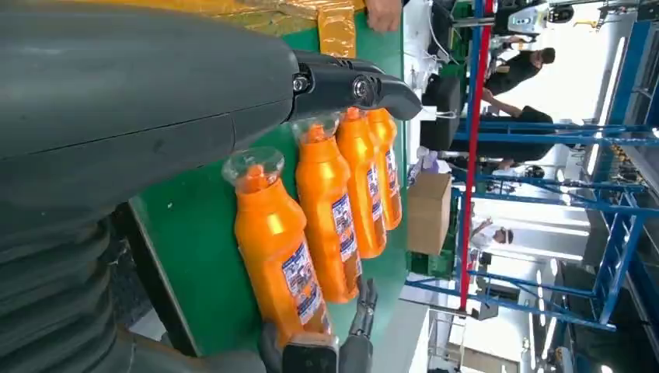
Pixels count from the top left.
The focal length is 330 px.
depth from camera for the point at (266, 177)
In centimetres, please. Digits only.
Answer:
33.4
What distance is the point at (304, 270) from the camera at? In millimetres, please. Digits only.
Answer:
380
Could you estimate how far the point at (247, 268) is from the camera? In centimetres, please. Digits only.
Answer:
35.8
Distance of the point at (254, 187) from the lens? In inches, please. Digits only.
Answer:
13.0
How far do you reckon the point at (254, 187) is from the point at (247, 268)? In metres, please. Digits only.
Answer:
0.092
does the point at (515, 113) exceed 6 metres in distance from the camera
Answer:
No
